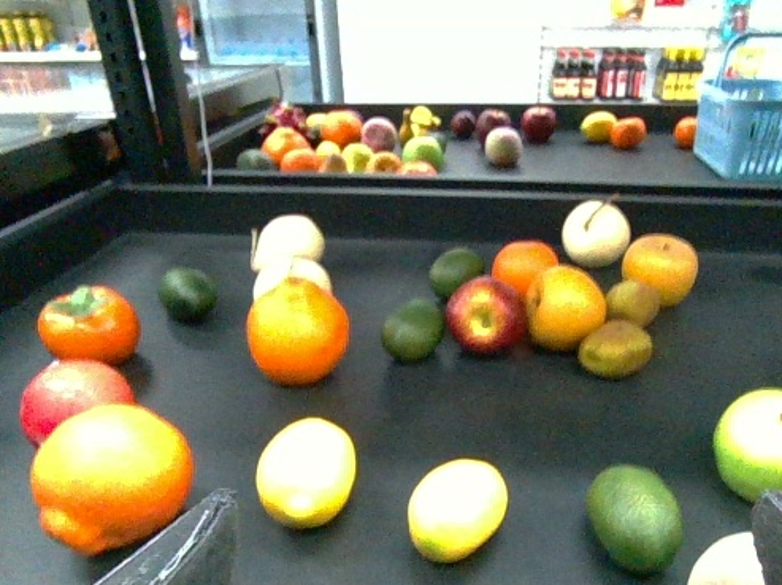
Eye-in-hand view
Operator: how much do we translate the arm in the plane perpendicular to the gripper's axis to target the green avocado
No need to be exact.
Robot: Right 12 centimetres and down 21 centimetres
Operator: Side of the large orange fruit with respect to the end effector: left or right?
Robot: Left
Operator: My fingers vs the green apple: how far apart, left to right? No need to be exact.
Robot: Right 23 centimetres
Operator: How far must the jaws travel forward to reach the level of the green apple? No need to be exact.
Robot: About 28 centimetres
